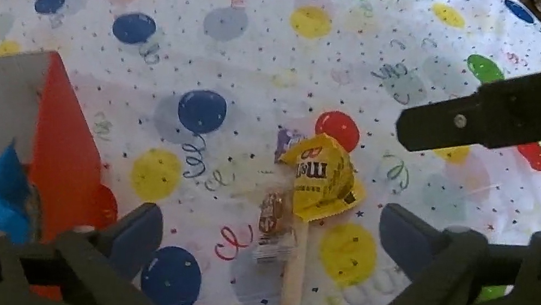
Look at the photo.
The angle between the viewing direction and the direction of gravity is 35 deg.
